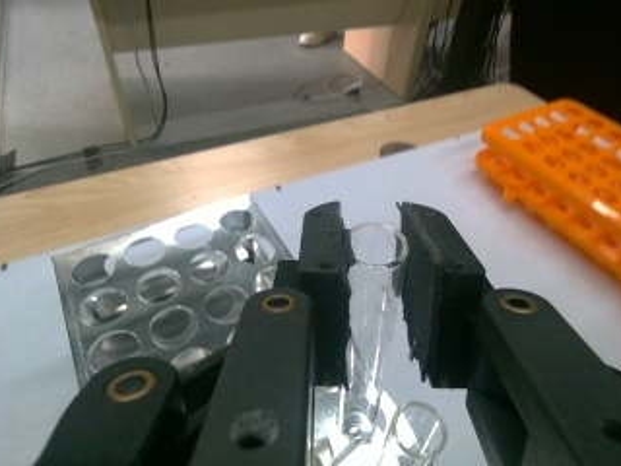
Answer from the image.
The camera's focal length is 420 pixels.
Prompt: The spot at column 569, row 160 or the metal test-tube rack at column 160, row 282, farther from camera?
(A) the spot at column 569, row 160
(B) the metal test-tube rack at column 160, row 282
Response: A

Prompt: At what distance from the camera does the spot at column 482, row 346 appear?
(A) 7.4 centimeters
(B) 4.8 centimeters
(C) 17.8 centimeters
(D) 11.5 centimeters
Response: A

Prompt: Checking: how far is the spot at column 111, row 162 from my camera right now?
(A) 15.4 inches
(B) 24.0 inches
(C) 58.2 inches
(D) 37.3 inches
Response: C

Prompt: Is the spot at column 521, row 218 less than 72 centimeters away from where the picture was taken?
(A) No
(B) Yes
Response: B

